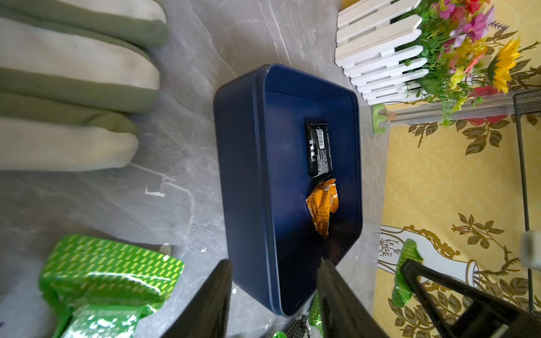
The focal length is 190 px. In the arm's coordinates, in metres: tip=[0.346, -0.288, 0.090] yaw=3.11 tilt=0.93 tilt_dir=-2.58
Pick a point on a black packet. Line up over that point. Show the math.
Black packet: at (319, 149)
Where the gripper would land: (194, 231)
Offset right in the picture ≈ 0.167 m
Offset up in the picture ≈ 0.069 m
Picture right, in the arm's axes = (cos(yaw), sin(yaw)) = (cos(3.11), sin(3.11)) = (-1.000, 0.032)
Picture up, in the arm's axes = (-sin(yaw), cos(yaw)) = (-0.032, -1.000)
Move = offset right * picture right + offset up * picture up = 0.167 * (-1.000, 0.032) + 0.069 * (-0.032, -1.000) = (-0.169, -0.064) m
New position = tip + move = (0.346, -0.288) + (-0.169, -0.064) = (0.177, -0.352) m
Distance to move = sqrt((-0.169)^2 + (-0.064)^2) = 0.181 m
Already lined up (within 0.02 m)? 0.181 >= 0.02, so no
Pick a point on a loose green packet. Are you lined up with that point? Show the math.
Loose green packet: at (108, 269)
Where the gripper would land: (194, 231)
Offset right in the picture ≈ -0.054 m
Offset up in the picture ≈ -0.008 m
Picture right, in the arm's axes = (cos(yaw), sin(yaw)) = (cos(3.11), sin(3.11)) = (-1.000, 0.032)
Picture up, in the arm's axes = (-sin(yaw), cos(yaw)) = (-0.032, -1.000)
Move = offset right * picture right + offset up * picture up = -0.054 * (-1.000, 0.032) + (-0.008) * (-0.032, -1.000) = (0.054, 0.006) m
New position = tip + move = (0.346, -0.288) + (0.054, 0.006) = (0.400, -0.282) m
Distance to move = sqrt(0.054^2 + 0.006^2) = 0.054 m
Lined up (within 0.02 m)? 0.054 >= 0.02, so no
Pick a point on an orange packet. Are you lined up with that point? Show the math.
Orange packet: at (322, 204)
Where the gripper would land: (194, 231)
Offset right in the picture ≈ 0.159 m
Offset up in the picture ≈ -0.001 m
Picture right, in the arm's axes = (cos(yaw), sin(yaw)) = (cos(3.11), sin(3.11)) = (-1.000, 0.032)
Picture up, in the arm's axes = (-sin(yaw), cos(yaw)) = (-0.032, -1.000)
Move = offset right * picture right + offset up * picture up = 0.159 * (-1.000, 0.032) + (-0.001) * (-0.032, -1.000) = (-0.159, 0.006) m
New position = tip + move = (0.346, -0.288) + (-0.159, 0.006) = (0.187, -0.282) m
Distance to move = sqrt((-0.159)^2 + 0.006^2) = 0.159 m
Lined up (within 0.02 m)? 0.159 >= 0.02, so no
